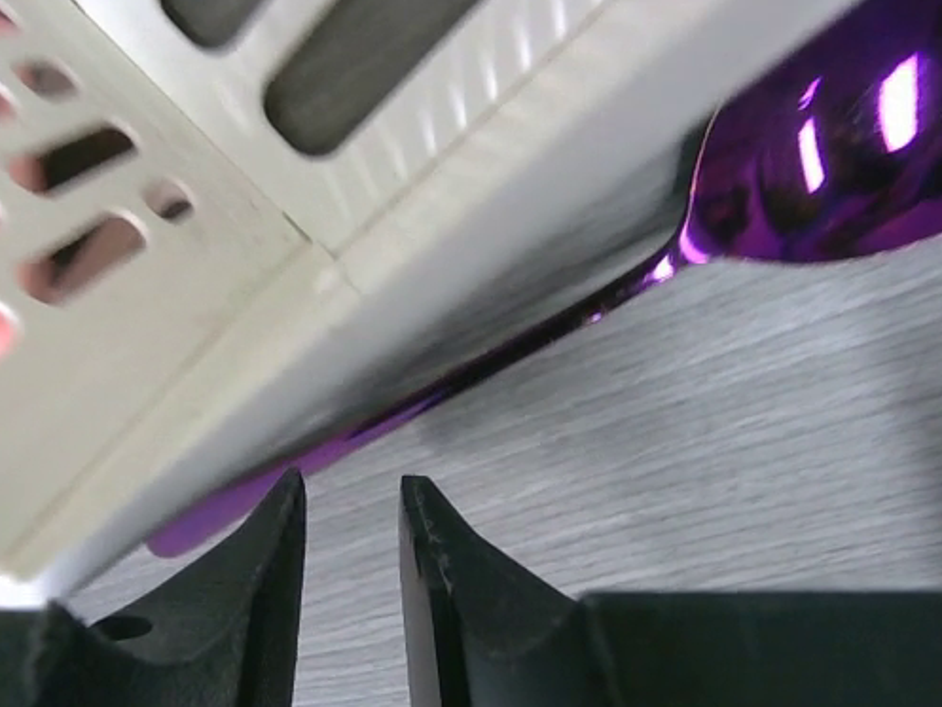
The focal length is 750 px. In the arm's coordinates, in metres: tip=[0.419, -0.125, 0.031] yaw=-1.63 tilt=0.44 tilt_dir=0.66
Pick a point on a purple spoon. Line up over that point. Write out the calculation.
Purple spoon: pixel (889, 184)
Going straight down, the gripper lands at: (378, 440)
Offset right in the image ≈ 0.071 m
Offset up in the image ≈ 0.068 m
Image right, in the arm's axes = (cos(yaw), sin(yaw)) = (cos(-1.63), sin(-1.63)) = (-0.059, -0.998)
Image up, in the arm's axes = (-sin(yaw), cos(yaw)) = (0.998, -0.059)
Move = offset right × image right + offset up × image up = 0.071 × (-0.059, -0.998) + 0.068 × (0.998, -0.059) = (0.064, -0.075) m
Goal = tip + move = (0.419, -0.125) + (0.064, -0.075) = (0.483, -0.200) m
Length of the move = √(0.064² + (-0.075)²) = 0.099 m
Lined up already (within 0.02 m)? 0.099 ≥ 0.02, so no
